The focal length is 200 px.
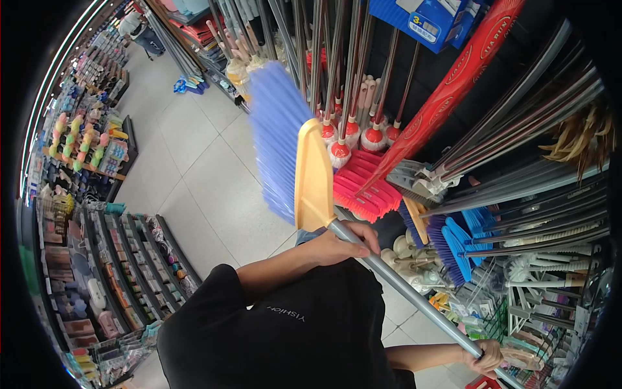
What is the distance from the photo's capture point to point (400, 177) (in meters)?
0.762

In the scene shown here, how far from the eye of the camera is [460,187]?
67.1 centimetres

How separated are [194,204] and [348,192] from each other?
1.561m

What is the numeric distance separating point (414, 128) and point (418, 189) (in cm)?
45.6

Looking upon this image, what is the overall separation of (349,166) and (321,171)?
0.676 meters

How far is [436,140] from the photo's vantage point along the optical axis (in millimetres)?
844

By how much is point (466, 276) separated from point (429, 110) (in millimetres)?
629

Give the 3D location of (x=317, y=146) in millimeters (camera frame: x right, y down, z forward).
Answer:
(-3, -55, 215)

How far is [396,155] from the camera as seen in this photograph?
0.429 m

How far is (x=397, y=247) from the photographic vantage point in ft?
3.788

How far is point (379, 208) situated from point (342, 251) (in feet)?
2.100

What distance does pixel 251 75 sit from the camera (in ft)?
0.704

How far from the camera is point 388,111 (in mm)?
803

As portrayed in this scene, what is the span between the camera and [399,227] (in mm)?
1263

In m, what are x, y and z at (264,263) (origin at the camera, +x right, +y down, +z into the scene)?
(-0.107, 0.127, 0.356)

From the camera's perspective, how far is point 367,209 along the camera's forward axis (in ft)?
2.819

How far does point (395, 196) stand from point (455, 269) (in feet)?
1.404

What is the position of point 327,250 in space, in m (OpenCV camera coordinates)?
(0.011, 0.082, 0.298)
